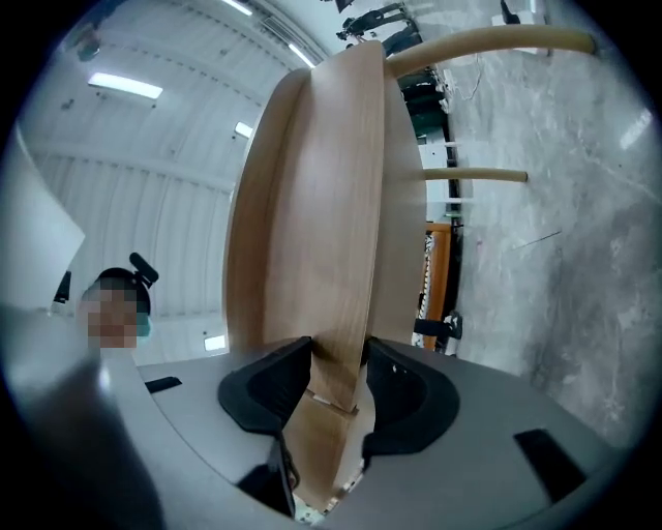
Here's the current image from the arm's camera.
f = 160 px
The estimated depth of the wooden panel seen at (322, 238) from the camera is 10 cm.
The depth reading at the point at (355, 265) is 10 cm.
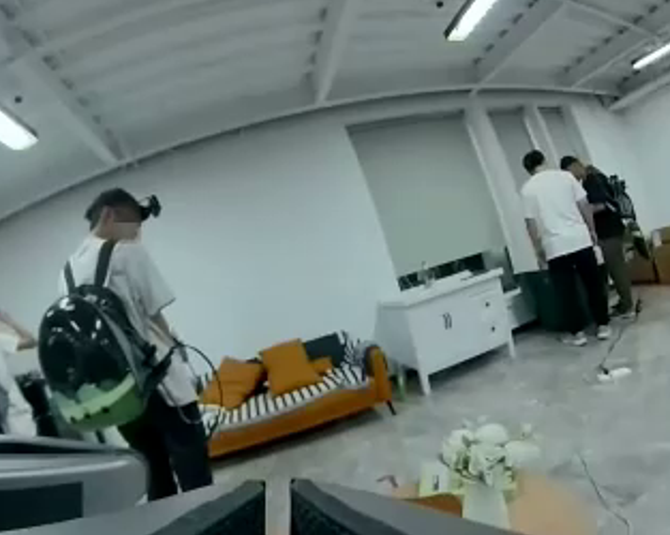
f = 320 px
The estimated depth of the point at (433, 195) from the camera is 342 cm.
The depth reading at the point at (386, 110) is 331 cm.
